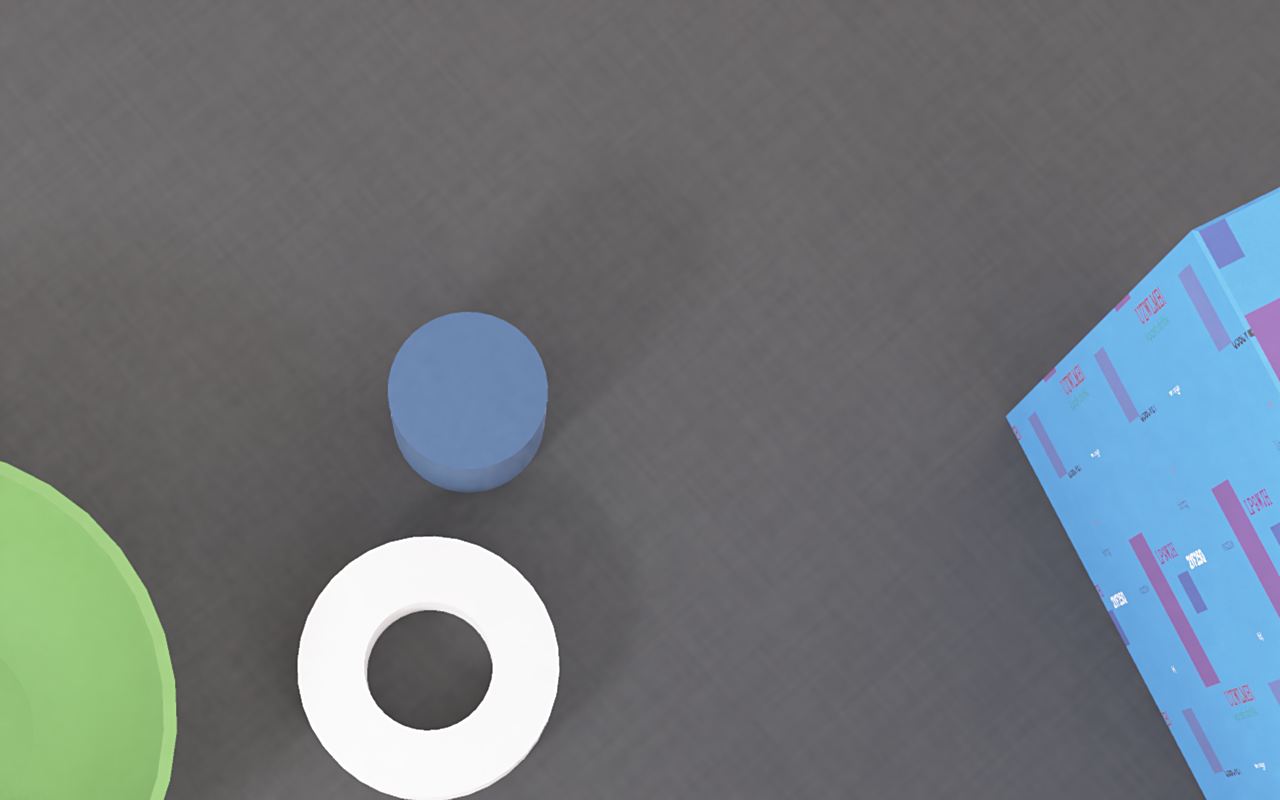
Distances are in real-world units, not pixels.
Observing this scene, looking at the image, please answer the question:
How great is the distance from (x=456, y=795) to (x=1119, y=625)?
6.86 inches

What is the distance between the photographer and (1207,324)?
0.579 m

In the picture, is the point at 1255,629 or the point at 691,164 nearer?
the point at 1255,629

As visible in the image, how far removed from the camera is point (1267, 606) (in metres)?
0.626

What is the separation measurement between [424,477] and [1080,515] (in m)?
0.166

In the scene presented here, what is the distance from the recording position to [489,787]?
29.19 inches

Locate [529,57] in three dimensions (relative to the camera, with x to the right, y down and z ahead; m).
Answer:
(-0.029, -0.090, 0.776)

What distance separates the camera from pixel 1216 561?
64.6cm

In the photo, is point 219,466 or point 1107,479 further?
point 219,466

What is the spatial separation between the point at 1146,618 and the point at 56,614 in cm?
27.0

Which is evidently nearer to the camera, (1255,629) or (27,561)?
(1255,629)

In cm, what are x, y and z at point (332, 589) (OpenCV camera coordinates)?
(-7.6, 4.7, 72.9)

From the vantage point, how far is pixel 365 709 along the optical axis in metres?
0.724

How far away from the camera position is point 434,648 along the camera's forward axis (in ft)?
2.451

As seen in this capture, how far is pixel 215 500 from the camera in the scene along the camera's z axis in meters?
0.751

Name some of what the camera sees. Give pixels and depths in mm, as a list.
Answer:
- cylinder [468,401]: 719 mm

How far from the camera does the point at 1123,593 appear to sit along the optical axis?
73.4 centimetres

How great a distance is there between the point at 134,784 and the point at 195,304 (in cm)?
12.7
